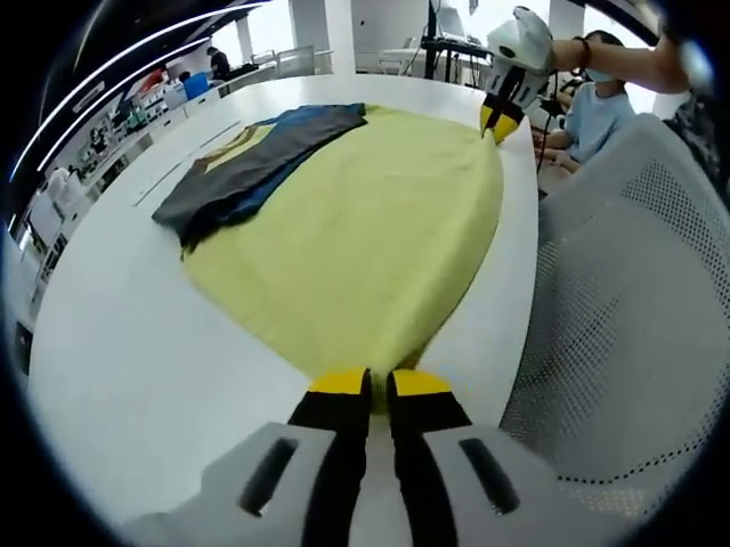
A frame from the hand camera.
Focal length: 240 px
Operator: The spot at pixel (x=511, y=186) closer than 0.36 m to the lens?
Robot: yes
Operator: how far away is the spot at pixel (x=566, y=199) from the camera in this shot
Robot: 0.175 m
Operator: Can you estimate how far the spot at pixel (x=511, y=186) is from the spot at pixel (x=376, y=172)?
Robot: 0.143 m
Operator: Looking at this photo, what's the depth of the spot at pixel (x=530, y=385)?
Robot: 0.113 m
Operator: Compute the depth of the spot at pixel (x=397, y=340) in camera coordinates.
Robot: 0.127 m
